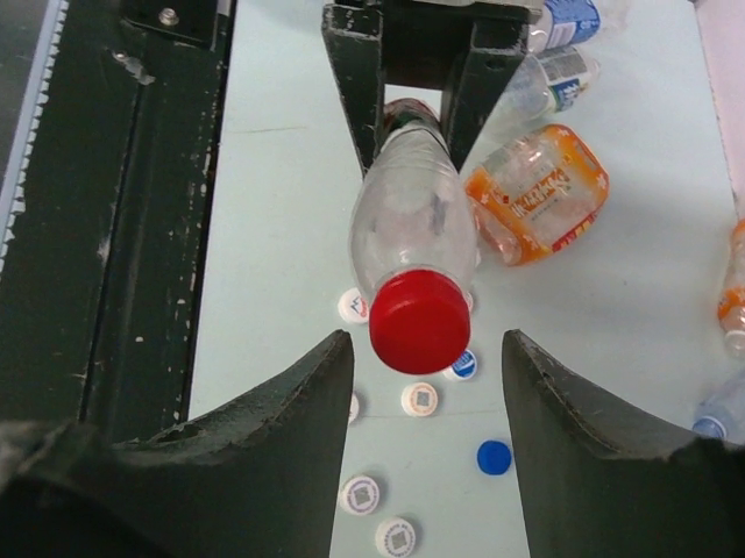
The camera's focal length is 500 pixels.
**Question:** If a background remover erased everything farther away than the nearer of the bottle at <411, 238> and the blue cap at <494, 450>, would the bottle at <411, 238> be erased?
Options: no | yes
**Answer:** no

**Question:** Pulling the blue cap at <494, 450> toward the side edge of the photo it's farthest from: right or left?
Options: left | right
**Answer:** left

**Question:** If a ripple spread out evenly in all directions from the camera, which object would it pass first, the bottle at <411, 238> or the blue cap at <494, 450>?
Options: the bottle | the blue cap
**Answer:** the bottle

